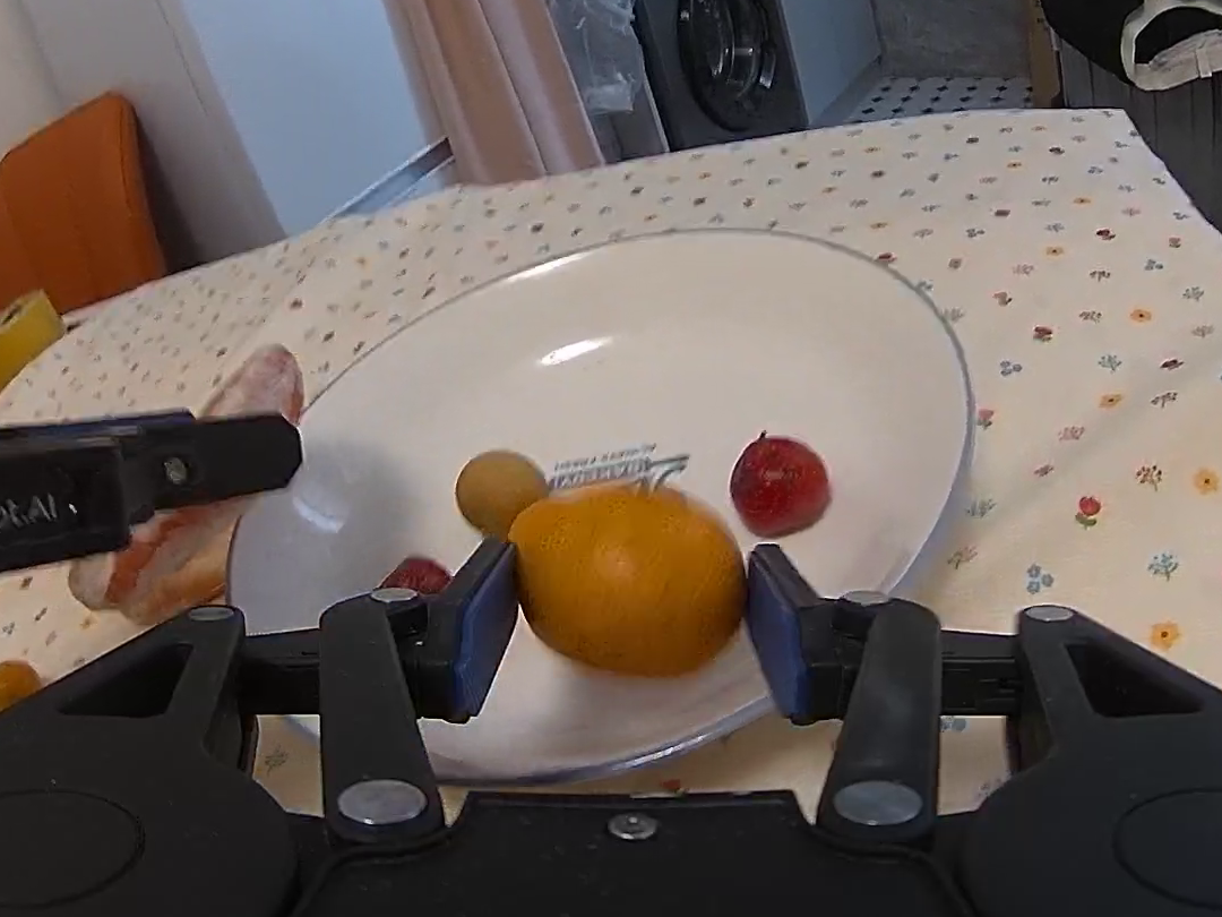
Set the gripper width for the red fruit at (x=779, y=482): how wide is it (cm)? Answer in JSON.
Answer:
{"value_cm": 2.5}
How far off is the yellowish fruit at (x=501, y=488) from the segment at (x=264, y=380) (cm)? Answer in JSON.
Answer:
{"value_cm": 7.0}
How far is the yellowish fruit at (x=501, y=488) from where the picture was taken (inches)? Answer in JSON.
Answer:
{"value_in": 8.9}
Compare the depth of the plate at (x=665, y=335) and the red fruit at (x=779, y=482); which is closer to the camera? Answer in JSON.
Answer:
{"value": "red fruit"}
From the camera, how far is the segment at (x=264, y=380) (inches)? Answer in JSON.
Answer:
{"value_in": 7.7}
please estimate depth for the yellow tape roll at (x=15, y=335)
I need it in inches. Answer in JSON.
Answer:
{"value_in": 19.8}
